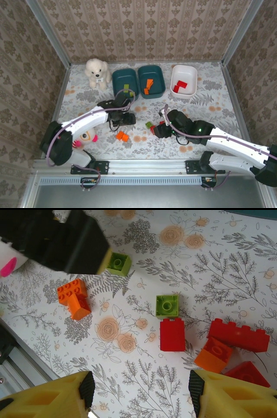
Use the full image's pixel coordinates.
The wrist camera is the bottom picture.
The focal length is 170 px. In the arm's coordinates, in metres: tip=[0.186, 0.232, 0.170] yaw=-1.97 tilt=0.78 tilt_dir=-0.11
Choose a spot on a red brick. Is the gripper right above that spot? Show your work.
Red brick: pixel (172, 334)
Spot straight below the gripper: (171, 370)
Offset right in the picture ≈ 0.007 m
Offset up in the picture ≈ 0.045 m
Picture right, in the arm's axes = (cos(yaw), sin(yaw)) = (cos(-1.97), sin(-1.97)) = (-0.389, -0.921)
Picture up, in the arm's axes = (-sin(yaw), cos(yaw)) = (0.921, -0.389)
Move = offset right * picture right + offset up * picture up = 0.007 * (-0.389, -0.921) + 0.045 * (0.921, -0.389) = (0.039, -0.024) m
Goal = tip + move = (0.186, 0.232) + (0.039, -0.024) = (0.225, 0.208) m
Length of the move = sqrt(0.039^2 + (-0.024)^2) = 0.046 m
Lined up (within 0.02 m)? 0.046 >= 0.02, so no
